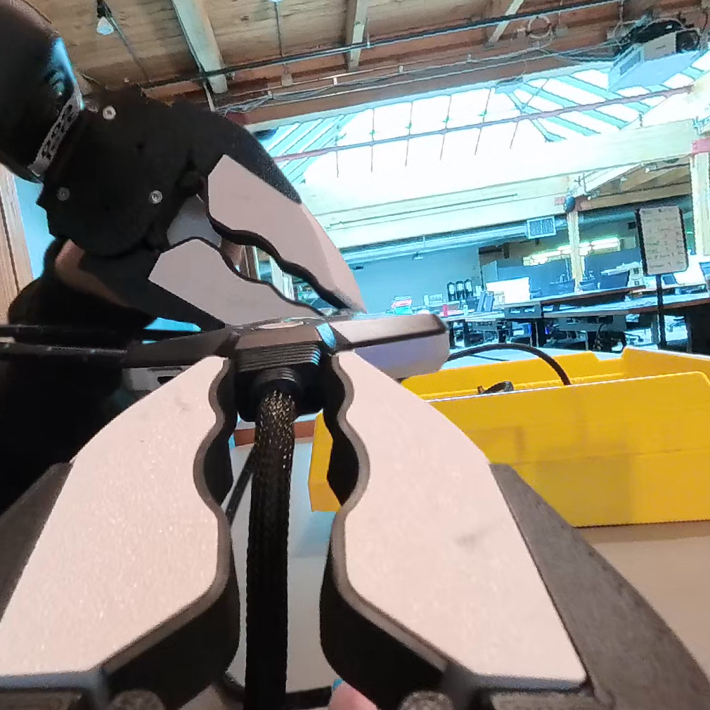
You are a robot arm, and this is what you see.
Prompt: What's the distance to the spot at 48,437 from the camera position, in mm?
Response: 368 mm

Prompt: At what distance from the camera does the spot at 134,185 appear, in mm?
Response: 242 mm

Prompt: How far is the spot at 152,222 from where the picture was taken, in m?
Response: 0.242 m

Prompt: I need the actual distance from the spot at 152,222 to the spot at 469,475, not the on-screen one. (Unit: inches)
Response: 7.8 in

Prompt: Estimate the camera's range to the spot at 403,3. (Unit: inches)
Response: 197.2 in

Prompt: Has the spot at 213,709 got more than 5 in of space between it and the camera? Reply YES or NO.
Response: YES

